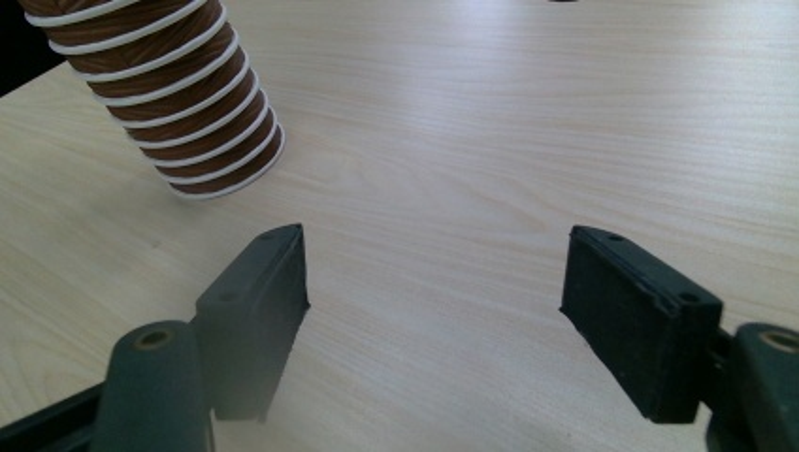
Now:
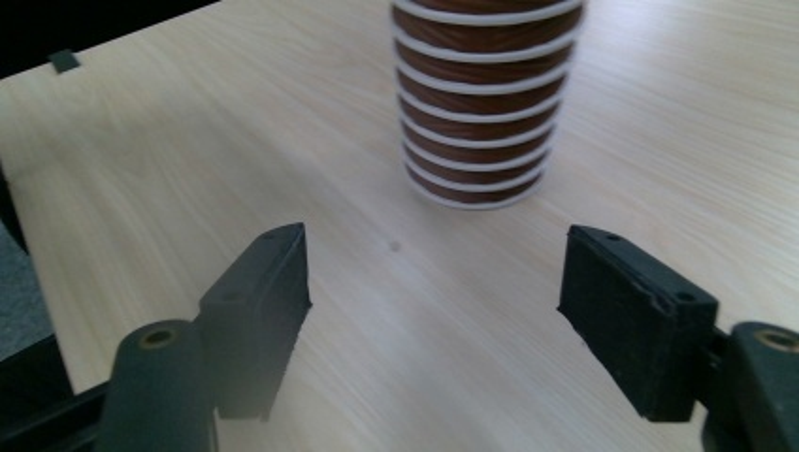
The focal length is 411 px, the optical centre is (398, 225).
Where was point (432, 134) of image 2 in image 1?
[151, 144]
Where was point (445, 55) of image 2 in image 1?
[105, 77]
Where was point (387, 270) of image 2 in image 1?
[146, 264]
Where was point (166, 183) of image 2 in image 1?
out of view
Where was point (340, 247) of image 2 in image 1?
[109, 261]
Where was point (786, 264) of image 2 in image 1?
[448, 159]
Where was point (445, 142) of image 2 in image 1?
[164, 146]
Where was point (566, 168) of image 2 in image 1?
[300, 140]
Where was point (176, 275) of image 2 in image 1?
out of view
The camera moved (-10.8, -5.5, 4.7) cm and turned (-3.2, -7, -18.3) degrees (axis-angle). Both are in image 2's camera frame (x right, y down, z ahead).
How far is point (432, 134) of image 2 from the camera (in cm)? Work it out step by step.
Same point in image 1: (151, 144)
Lens distortion: small
Without the rotation = (151, 144) rotated by (3.2, 7, 18.3) degrees = (250, 63)
Shift in x = 250 - 432 = -182 px
Pixels from centre = 250 - 398 = -148 px
Depth = (focal length · move right - pixels from centre · move ahead) / shift = (411 · (-10.8) - (-148) · 4.7) / (-182) = (-4438.8 - (-695.6)) / (-182) = -3743.2 / (-182) = 20.6 cm
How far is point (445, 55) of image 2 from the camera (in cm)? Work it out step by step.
Same point in image 1: (105, 77)
Lens distortion: small
Without the rotation = (105, 77) rotated by (3.2, 7, 18.3) degrees = (228, -12)
Shift in x = 228 - 445 = -217 px
Pixels from centre = 228 - 398 = -170 px
Depth = (focal length · move right - pixels from centre · move ahead) / shift = (411 · (-10.8) - (-170) · 4.7) / (-217) = (-4438.8 - (-799)) / (-217) = -3639.8 / (-217) = 16.8 cm
